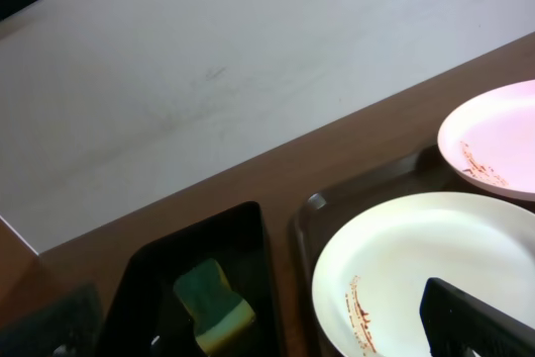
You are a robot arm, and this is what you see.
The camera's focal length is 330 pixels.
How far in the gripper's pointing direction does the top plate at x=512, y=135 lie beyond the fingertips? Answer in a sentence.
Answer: In the gripper's forward direction, the gap from the tips to the top plate at x=512, y=135 measures 0.274 m.
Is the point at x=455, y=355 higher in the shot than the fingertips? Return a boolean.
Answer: False.
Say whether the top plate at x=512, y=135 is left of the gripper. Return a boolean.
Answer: false
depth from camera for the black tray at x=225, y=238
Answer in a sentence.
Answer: The camera sees the black tray at x=225, y=238 at a depth of 0.424 m.
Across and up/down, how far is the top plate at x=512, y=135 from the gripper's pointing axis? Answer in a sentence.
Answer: It's 0.274 m to the right and 0.038 m down in the gripper's frame.
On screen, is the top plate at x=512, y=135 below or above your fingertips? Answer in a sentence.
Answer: The top plate at x=512, y=135 appears above the fingertips in the camera image.
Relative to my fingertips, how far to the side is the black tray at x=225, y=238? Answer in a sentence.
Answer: The lateral move that lines the hand up with the black tray at x=225, y=238 is 0.049 m to the left.
